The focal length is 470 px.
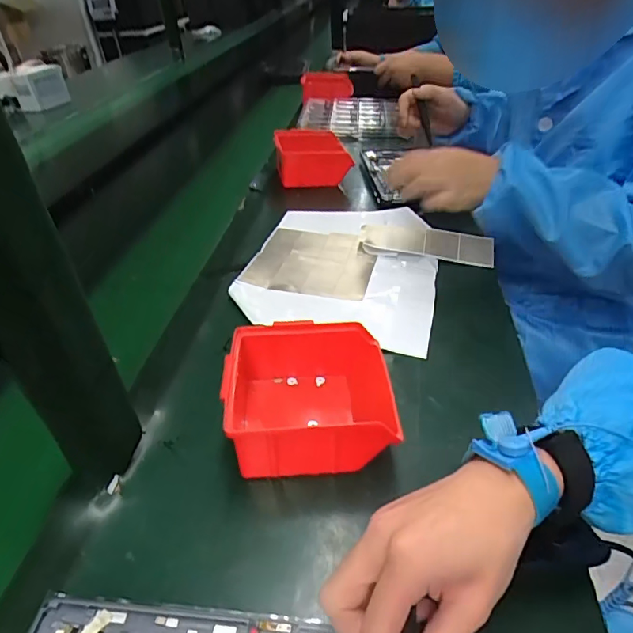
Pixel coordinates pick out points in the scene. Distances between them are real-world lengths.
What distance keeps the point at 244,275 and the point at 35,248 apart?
33.0cm

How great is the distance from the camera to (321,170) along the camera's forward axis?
0.803 m

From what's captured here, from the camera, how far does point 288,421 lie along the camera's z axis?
42.4 centimetres

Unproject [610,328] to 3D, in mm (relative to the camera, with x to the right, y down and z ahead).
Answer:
(445, 19, 715)

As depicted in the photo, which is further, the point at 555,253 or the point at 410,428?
the point at 555,253

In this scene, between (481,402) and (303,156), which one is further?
(303,156)

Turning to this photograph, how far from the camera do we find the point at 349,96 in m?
1.105

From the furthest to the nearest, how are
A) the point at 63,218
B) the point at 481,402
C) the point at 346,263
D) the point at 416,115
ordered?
the point at 63,218 > the point at 416,115 > the point at 346,263 > the point at 481,402

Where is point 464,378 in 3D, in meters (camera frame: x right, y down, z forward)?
(0.147, 0.062, 0.470)

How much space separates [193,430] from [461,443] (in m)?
0.233

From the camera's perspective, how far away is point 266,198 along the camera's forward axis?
79.6 centimetres

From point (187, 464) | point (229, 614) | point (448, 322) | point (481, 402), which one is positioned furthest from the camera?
point (448, 322)

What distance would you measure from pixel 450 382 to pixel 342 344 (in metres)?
0.118

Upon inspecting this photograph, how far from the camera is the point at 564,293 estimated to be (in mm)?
737

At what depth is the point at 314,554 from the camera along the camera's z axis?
0.332 metres

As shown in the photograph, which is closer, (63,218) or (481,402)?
(481,402)

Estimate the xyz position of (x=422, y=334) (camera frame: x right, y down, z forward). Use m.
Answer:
(0.117, 0.020, 0.523)

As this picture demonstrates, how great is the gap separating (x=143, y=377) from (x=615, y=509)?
39.9cm

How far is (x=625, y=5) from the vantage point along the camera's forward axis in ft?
2.108

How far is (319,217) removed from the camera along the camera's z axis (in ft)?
2.405

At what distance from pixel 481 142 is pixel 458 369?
1.824 ft

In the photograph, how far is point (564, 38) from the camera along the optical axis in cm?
61.5

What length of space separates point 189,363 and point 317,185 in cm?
46.3
